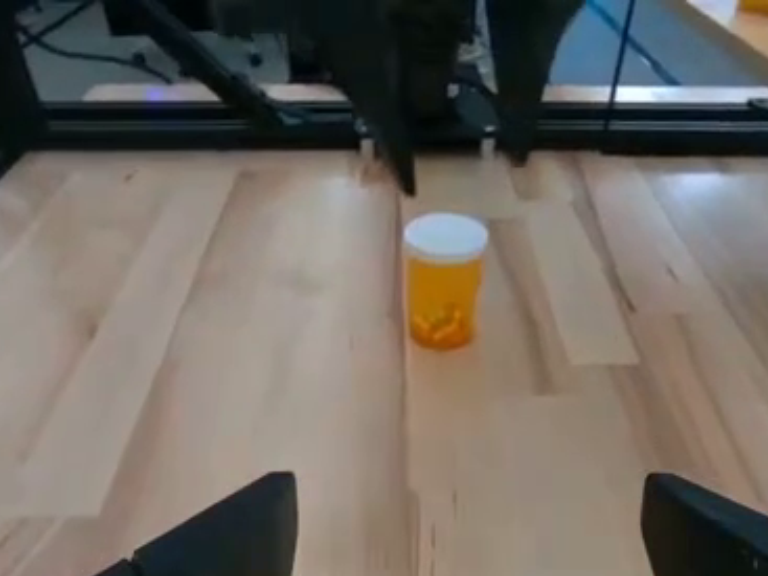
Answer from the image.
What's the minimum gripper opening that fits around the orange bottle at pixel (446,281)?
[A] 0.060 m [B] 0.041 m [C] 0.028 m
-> B
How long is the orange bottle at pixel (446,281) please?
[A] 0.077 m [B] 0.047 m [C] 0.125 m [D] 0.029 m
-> A
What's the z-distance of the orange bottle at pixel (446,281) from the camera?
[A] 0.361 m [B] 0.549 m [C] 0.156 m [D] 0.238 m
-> A
